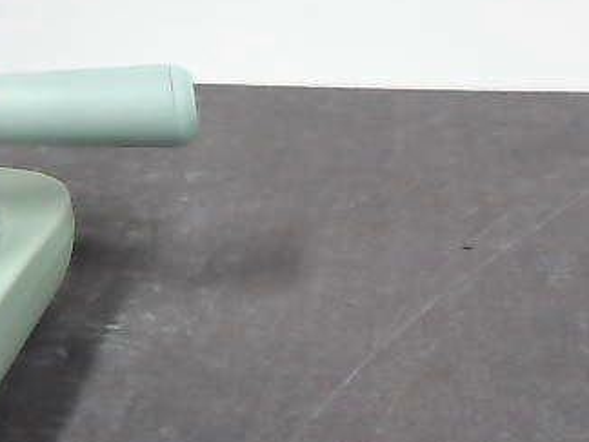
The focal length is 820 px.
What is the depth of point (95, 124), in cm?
31.1
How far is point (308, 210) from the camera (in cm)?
49.8
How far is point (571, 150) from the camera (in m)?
0.598
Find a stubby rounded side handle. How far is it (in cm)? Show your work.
Location: (113, 104)
Opposite edges: (83, 70), (83, 144)
Size in the image = 144 - 70 = 74 px
True size: about 2.8 cm
Distance = focal length * true size / size in the image = 820 * 2.8 / 74 = 31.0 cm
